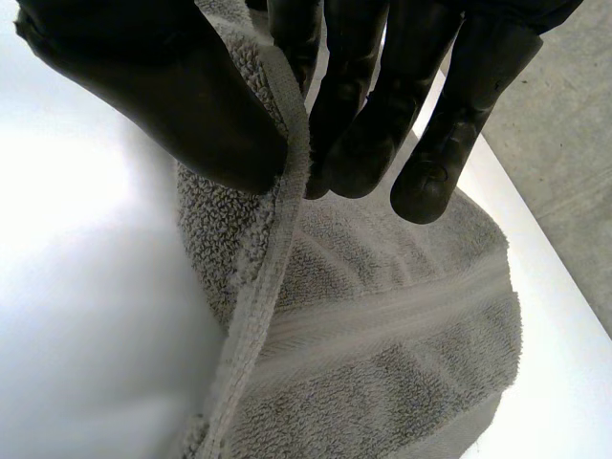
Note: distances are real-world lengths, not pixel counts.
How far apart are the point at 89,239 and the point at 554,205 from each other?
646 mm

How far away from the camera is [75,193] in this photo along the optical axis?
17.4 centimetres

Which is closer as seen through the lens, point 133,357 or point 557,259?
point 133,357

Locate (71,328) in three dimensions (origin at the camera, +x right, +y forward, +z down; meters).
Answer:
(-0.091, 0.148, 0.040)

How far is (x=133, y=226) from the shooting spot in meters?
0.180

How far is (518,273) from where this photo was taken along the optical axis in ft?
1.520

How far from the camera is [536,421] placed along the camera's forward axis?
307 mm

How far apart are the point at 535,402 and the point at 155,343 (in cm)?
32.7

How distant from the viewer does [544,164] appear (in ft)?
1.973

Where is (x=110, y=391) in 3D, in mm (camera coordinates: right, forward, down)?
(-74, 143, 64)

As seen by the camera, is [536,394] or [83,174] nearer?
[83,174]

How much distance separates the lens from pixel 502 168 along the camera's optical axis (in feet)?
2.113

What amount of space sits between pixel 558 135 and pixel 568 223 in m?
0.140

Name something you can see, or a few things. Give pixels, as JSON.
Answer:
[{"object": "flat woven band", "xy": [382, 316]}, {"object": "hem", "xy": [288, 191]}]

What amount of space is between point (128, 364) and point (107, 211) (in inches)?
2.82

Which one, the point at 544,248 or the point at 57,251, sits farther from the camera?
the point at 544,248

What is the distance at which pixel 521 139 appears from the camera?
2.067 feet

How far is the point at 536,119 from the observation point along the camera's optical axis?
0.614m
